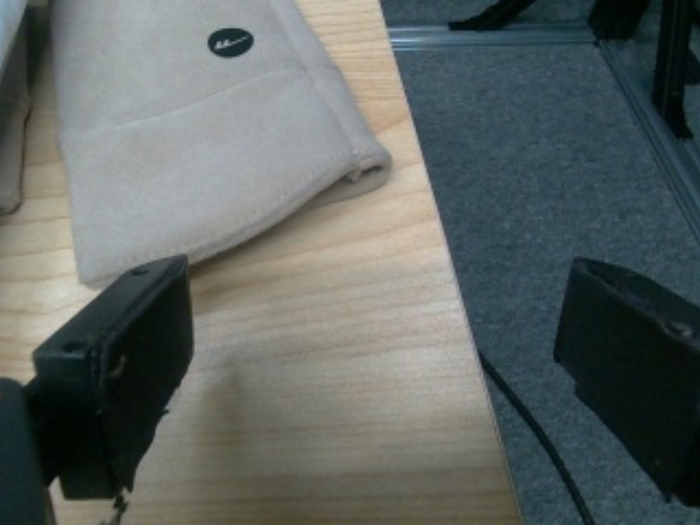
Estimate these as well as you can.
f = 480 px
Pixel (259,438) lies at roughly 0.100m from the camera.
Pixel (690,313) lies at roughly 0.074m from the camera.
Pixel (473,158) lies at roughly 0.991m from the camera.
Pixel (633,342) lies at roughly 0.078m from the camera.
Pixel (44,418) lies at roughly 0.061m from the camera.
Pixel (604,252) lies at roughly 0.875m from the camera.
